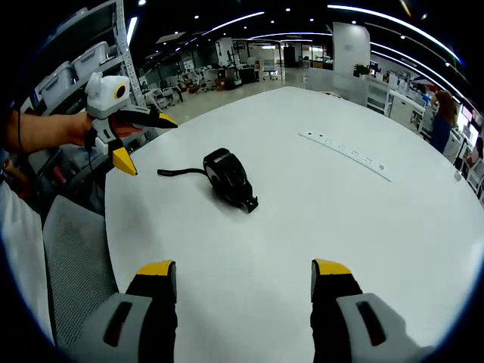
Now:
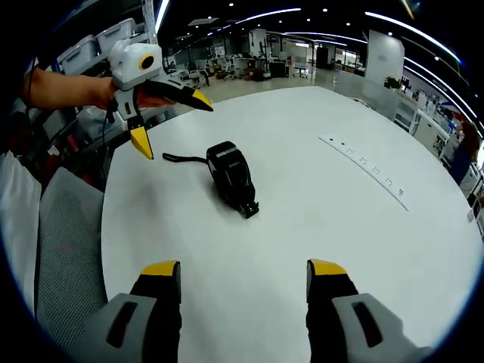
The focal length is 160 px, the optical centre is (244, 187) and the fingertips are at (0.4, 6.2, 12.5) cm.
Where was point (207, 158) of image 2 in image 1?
[205, 166]
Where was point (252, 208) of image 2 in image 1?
[252, 202]
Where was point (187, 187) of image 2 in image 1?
[188, 196]
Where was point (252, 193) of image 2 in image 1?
[250, 190]
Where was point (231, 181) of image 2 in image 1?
[232, 182]
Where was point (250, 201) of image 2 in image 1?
[249, 197]
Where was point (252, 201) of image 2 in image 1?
[251, 197]
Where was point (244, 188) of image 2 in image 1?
[243, 186]
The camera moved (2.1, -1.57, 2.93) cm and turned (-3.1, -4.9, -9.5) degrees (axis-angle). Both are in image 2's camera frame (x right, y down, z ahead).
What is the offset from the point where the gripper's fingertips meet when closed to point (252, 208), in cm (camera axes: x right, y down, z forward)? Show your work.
Match in image 1: (252, 202)
Lens distortion: small
Corrected for the turn = (252, 202) rotated by (3.1, 4.9, 9.5) degrees = (264, 196)
Shift in x = 264 − 252 = 12 px
Pixels from centre = 264 − 244 = 20 px
Depth = (focal length × move right − pixels from centre × move ahead) ÷ shift = (160 × 2.1 − 20 × 2.93) ÷ 12 = (336 − 58.6) ÷ 12 = 277.4 ÷ 12 = 23.1 cm
Right of the camera = (x − centre x) × depth ÷ focal length = (252 − 244) × 23.1 ÷ 160 = 1.2 cm
Down from the camera = (y − centre y) × depth ÷ focal length = (208 − 187) × 23.1 ÷ 160 = 3.0 cm
Offset = (right, down, depth) − fingertips = (1.2, 3.0, 23.1) − (0.4, 6.2, 12.5) = (0.8, -3.2, 10.6) cm
Is that point where the fingertips would close? no
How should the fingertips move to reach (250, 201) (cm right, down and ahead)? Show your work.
Match in image 1: (249, 197)
Lens distortion: small
Corrected for the turn = (249, 197) rotated by (3.1, 4.9, 9.5) degrees = (262, 190)
Shift in x = 262 − 250 = 12 px
Pixels from centre = 262 − 244 = 18 px
Depth = (focal length × move right − pixels from centre × move ahead) ÷ shift = (160 × 2.1 − 18 × 2.93) ÷ 12 = (336 − 52.74) ÷ 12 = 283.26 ÷ 12 = 23.6 cm
Right of the camera = (x − centre x) × depth ÷ focal length = (250 − 244) × 23.6 ÷ 160 = 0.9 cm
Down from the camera = (y − centre y) × depth ÷ focal length = (201 − 187) × 23.6 ÷ 160 = 2.1 cm
Offset = (right, down, depth) − fingertips = (0.9, 2.1, 23.6) − (0.4, 6.2, 12.5) = (0.5, -4.1, 11.1) cm
Is that point where the fingertips would close? no
